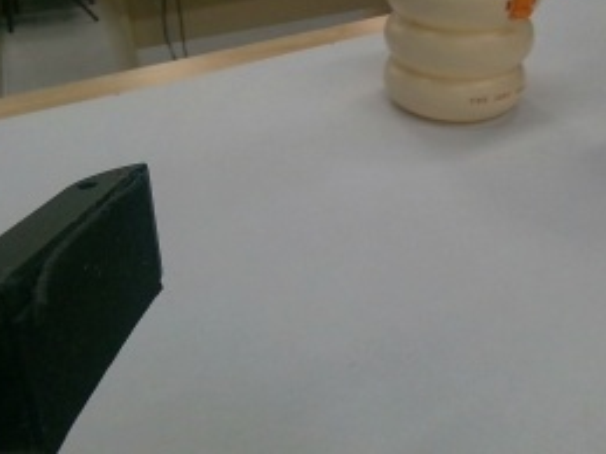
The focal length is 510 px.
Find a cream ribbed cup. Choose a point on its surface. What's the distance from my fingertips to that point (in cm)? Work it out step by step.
Where the fingertips would meet: pixel (398, 182), depth ≈ 11.2 cm
Cream ribbed cup: pixel (462, 33), depth ≈ 31.9 cm
Forward = object depth − fingertip depth = 31.9 − 11.2 = 20.7 cm
Right of the fingertips ≈ 5.9 cm
Down from the fingertips ≈ -9.0 cm
Distance = √(forward² + right² + down²) = √(20.7² + 5.9² + (-9.0)²) = 23.3 cm
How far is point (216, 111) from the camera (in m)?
0.384
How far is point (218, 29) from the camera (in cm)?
160.6
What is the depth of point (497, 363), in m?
0.198
